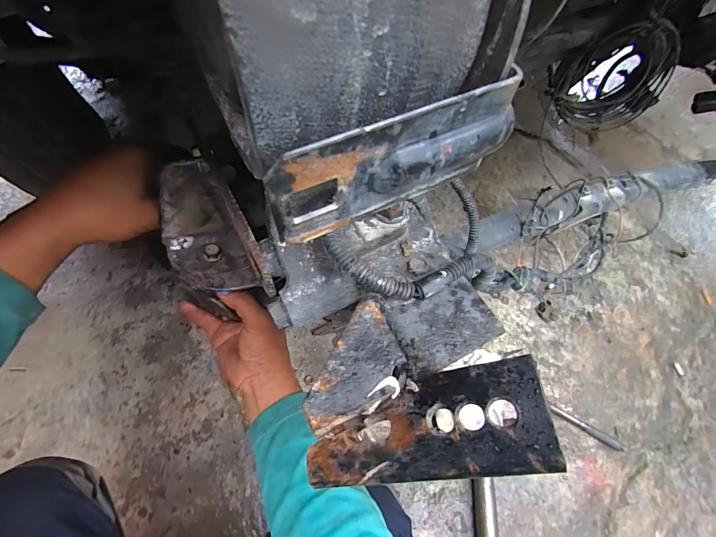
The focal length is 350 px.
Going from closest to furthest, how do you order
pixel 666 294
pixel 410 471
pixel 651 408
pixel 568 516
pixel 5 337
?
pixel 410 471
pixel 5 337
pixel 568 516
pixel 651 408
pixel 666 294

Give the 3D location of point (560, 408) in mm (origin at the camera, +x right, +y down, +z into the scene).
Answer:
(380, 262, 667)

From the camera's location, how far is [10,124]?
633mm

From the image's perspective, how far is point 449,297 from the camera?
0.225m

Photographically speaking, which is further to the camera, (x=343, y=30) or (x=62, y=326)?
(x=62, y=326)

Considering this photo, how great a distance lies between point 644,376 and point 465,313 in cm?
72.0

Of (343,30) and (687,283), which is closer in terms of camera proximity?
(343,30)

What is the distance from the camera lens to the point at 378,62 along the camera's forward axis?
103mm

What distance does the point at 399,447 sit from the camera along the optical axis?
188 millimetres

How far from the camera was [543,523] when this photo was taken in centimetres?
58.1

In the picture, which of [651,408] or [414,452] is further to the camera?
[651,408]

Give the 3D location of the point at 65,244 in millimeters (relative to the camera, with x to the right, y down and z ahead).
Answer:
(-229, -19, 276)

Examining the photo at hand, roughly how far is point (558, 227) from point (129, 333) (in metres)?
0.828

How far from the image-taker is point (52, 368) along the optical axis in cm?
70.9

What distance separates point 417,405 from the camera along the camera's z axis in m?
0.191

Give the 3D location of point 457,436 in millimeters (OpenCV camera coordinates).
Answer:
(50, 84, 178)

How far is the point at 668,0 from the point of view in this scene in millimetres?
423

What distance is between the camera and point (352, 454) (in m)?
0.198

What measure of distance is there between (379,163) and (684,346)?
3.181ft

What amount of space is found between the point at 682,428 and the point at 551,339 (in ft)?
0.931

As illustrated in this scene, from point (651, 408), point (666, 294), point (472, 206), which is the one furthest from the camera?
point (666, 294)

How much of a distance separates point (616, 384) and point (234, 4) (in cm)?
86.2

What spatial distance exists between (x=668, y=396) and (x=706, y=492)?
0.539ft
